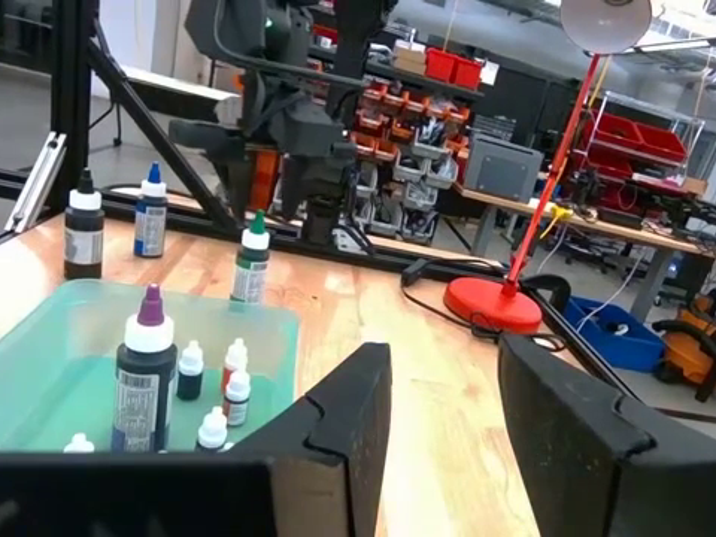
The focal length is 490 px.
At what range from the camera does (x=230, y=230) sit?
2.405 ft

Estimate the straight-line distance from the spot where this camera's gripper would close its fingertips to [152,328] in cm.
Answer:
24.8

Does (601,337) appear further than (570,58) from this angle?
No

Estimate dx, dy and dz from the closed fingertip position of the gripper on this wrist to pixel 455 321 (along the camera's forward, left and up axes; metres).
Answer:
(0.530, -0.112, -0.052)

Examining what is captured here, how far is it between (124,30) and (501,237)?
370.3 centimetres

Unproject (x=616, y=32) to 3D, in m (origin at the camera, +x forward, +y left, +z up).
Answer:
(0.622, -0.352, 0.322)

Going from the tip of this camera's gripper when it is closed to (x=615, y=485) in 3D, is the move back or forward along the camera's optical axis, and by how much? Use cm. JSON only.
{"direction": "back", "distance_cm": 5.0}

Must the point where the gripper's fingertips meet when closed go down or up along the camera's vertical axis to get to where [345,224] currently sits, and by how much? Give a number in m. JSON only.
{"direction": "up", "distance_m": 0.090}

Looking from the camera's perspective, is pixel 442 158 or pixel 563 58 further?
pixel 563 58

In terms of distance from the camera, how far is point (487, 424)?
44.8 centimetres

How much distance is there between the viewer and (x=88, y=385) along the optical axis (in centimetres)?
39.0

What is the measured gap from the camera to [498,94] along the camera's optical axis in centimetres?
350.3

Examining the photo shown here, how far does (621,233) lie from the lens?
2.30 metres

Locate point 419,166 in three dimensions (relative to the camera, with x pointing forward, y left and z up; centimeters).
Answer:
(222.1, -29.1, 47.4)

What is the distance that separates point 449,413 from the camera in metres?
0.45

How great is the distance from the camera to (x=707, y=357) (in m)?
2.30

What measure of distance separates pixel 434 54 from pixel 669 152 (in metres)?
2.34

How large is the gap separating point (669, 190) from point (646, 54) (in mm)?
1976

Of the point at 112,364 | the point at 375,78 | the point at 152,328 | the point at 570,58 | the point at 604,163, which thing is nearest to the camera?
the point at 152,328

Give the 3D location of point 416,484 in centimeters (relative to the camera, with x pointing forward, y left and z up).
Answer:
(35.7, -4.5, -16.2)

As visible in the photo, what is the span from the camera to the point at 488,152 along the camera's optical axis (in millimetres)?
2213

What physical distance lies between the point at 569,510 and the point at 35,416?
0.38 meters

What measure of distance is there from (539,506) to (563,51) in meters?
5.02

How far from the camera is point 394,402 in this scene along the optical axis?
1.477 feet

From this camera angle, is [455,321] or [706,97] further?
[706,97]

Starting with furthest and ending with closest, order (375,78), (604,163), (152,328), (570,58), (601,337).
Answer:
(570,58)
(604,163)
(601,337)
(375,78)
(152,328)

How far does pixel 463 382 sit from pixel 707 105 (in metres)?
5.42
